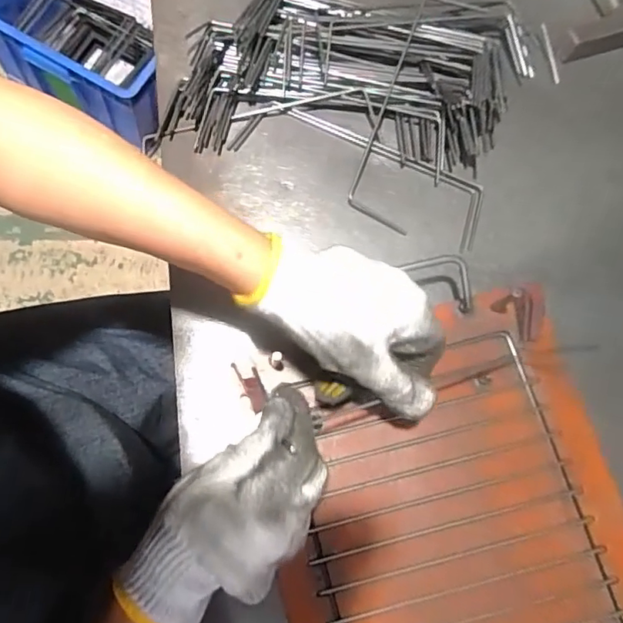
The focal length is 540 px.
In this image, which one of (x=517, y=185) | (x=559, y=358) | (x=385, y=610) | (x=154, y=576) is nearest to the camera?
(x=154, y=576)

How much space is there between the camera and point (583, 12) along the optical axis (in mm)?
524

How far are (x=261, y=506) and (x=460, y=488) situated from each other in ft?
0.584

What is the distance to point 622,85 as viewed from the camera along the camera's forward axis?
52.7cm

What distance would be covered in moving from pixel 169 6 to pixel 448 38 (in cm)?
25.2

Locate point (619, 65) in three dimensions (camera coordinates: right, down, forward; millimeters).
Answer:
(267, -217, 536)

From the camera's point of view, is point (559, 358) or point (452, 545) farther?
point (559, 358)

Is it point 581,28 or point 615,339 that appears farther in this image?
point 581,28

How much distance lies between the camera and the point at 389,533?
38.4 centimetres

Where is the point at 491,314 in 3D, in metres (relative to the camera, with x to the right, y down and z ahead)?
(0.131, 0.004, 0.433)

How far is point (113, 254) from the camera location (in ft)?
3.721

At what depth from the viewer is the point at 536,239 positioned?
476mm

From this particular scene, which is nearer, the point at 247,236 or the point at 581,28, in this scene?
the point at 247,236

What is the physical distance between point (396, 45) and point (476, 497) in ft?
1.227

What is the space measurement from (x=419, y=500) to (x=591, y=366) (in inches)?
6.47

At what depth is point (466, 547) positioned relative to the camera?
0.388 metres

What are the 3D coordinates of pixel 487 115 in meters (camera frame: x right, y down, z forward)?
(0.140, -0.160, 0.481)

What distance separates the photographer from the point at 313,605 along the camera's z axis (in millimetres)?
367

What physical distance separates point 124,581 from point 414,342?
21.9cm

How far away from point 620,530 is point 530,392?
108 mm

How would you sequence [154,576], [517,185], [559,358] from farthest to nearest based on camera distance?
[517,185], [559,358], [154,576]

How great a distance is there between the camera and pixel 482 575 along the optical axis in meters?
0.383

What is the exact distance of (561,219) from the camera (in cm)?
48.2
